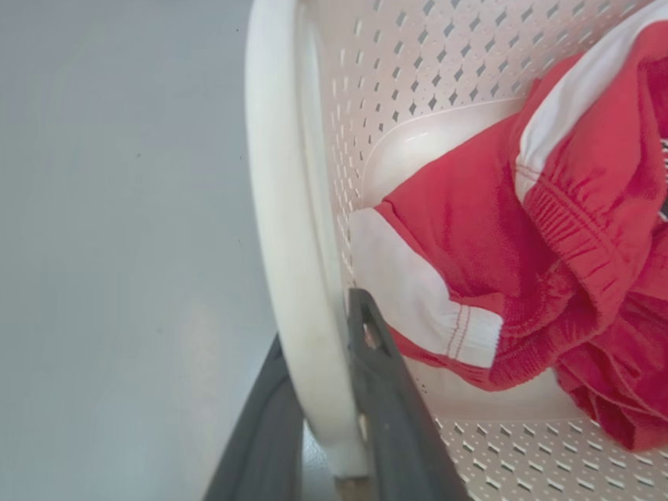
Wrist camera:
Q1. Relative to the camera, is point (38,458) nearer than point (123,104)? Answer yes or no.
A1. Yes

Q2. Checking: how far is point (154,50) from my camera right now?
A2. 424 millimeters

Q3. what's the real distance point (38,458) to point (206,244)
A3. 255 millimeters

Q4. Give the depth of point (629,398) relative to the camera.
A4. 166 millimeters

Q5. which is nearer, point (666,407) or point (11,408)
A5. Point (666,407)

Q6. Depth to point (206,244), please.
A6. 388 millimeters

